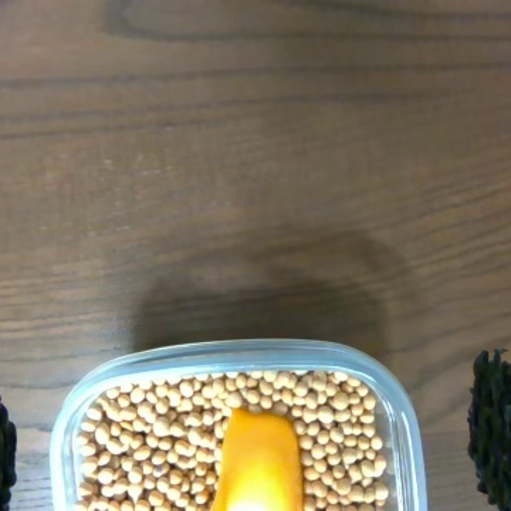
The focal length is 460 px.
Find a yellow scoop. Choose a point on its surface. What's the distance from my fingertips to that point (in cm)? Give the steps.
Where the fingertips would meet: at (223, 422), depth ~ 9.5 cm
Yellow scoop: at (261, 484), depth ~ 18.5 cm
Forward = object depth - fingertip depth = 18.5 - 9.5 = 9.0 cm
Right of the fingertips ~ 1.5 cm
Down from the fingertips ~ 5.9 cm
Total distance = sqrt(forward**2 + right**2 + down**2) = sqrt(9.0**2 + 1.5**2 + 5.9**2) = 10.9 cm
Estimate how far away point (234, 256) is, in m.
0.27
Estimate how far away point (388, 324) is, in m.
0.26
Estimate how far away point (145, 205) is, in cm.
26.9
